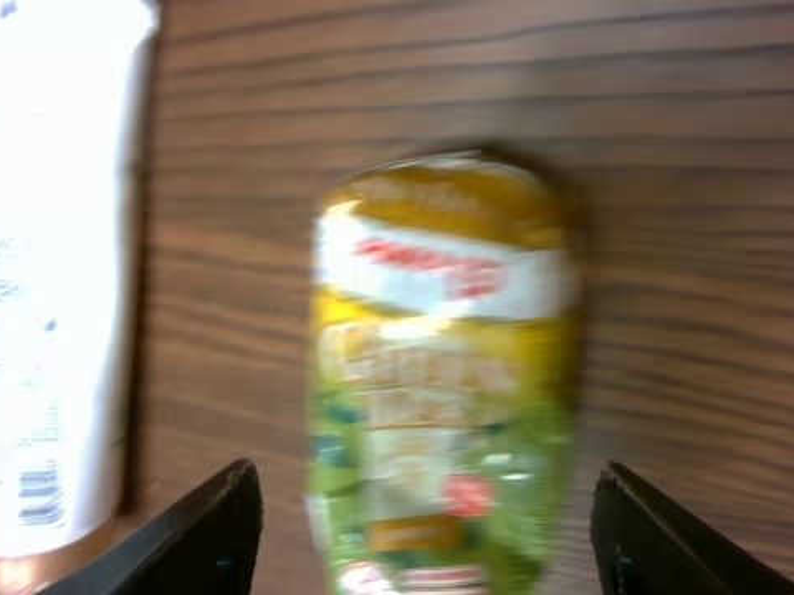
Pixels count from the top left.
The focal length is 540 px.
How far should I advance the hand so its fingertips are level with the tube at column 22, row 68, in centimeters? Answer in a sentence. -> The forward distance from the fingertips along the approach axis to the tube at column 22, row 68 is 9.3 centimeters.
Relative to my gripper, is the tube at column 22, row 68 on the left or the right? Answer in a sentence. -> For alignment with the tube at column 22, row 68, the direction of travel is left.
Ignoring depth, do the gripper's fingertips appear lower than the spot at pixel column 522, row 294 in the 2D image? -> Yes.
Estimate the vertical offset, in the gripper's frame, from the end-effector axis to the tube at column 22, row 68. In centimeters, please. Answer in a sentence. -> Relative to where the jaws point in the wrist view, the tube at column 22, row 68 is 6.7 centimeters up.
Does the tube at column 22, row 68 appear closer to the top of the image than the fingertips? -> Yes.
